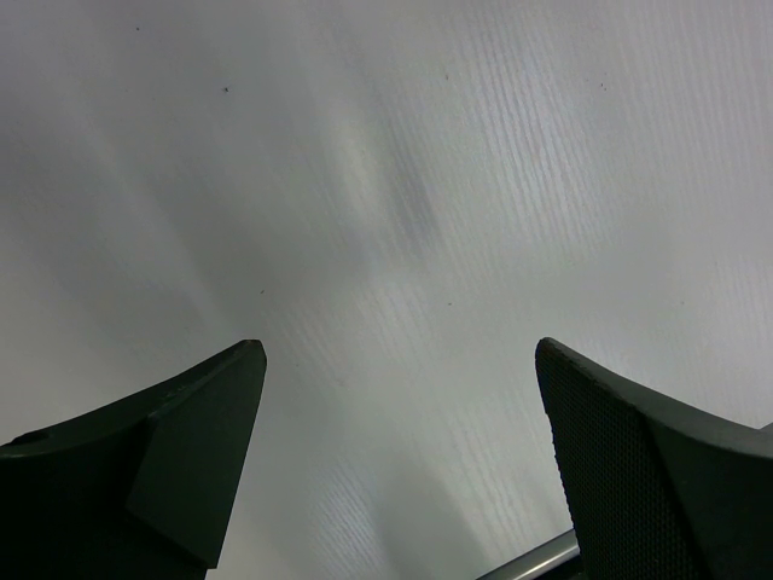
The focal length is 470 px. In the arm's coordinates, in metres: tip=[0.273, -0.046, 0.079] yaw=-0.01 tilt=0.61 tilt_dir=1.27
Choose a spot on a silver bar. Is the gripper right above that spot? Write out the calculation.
Silver bar: pixel (562, 549)
Going straight down, the gripper lands at: (368, 292)
Error right in the picture ≈ 0.119 m
Error up in the picture ≈ -0.178 m
Picture right, in the arm's axes = (cos(yaw), sin(yaw)) = (cos(-0.01), sin(-0.01)) = (1.000, -0.010)
Picture up, in the arm's axes = (-sin(yaw), cos(yaw)) = (0.010, 1.000)
Move = error right × picture right + error up × picture up = 0.119 × (1.000, -0.010) + (-0.178) × (0.010, 1.000) = (0.117, -0.179) m
Goal = tip + move = (0.273, -0.046) + (0.117, -0.179) = (0.390, -0.225) m
Length of the move = √(0.117² + (-0.179)²) = 0.214 m
Lined up (within 0.02 m)? 0.214 ≥ 0.02, so no
